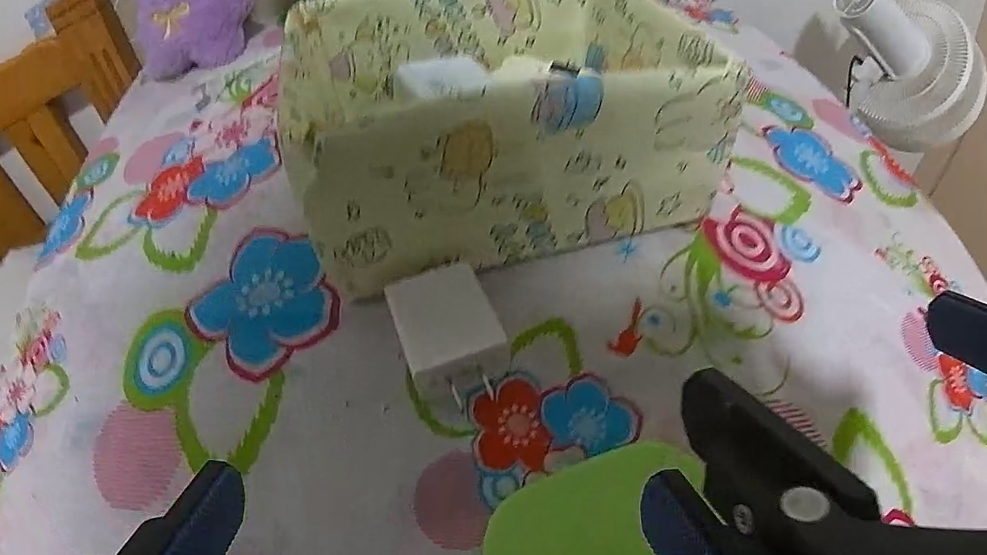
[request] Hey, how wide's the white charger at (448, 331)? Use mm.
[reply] 39 millimetres
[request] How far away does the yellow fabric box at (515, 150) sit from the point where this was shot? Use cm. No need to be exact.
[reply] The yellow fabric box at (515, 150) sits about 17 centimetres away.
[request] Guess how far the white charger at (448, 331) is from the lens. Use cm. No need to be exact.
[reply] 19 centimetres.
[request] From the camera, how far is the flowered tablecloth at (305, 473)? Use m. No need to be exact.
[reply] Close to 0.19 metres.
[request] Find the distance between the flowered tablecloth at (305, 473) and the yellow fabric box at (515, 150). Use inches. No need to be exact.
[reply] I'd say 6 inches.
